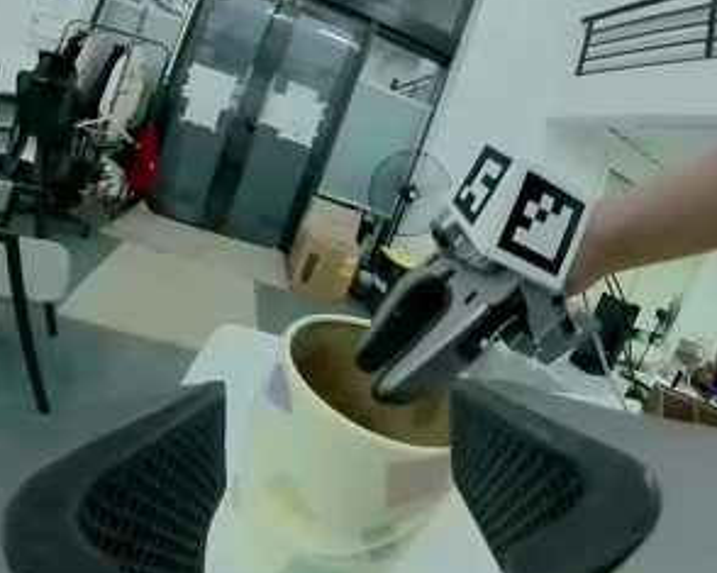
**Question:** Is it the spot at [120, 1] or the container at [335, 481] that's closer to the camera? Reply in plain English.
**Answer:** The container at [335, 481] is nearer the lens.

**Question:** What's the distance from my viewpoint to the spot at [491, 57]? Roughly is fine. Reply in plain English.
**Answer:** 3.1 metres, roughly.

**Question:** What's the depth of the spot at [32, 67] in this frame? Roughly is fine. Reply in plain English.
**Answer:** Depth: 2.1 metres.

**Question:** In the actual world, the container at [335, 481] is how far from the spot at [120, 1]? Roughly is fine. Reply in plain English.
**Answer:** 4.1 metres

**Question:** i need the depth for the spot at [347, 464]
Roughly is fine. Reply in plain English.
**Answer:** That's 0.2 metres.

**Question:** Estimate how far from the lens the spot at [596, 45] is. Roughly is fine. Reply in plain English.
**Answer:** About 3.0 metres from the camera.

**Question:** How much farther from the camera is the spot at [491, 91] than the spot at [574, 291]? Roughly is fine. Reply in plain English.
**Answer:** Roughly 3.0 metres.

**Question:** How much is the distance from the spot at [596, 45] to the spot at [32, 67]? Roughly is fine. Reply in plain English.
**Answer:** It comes to 5.6 metres.

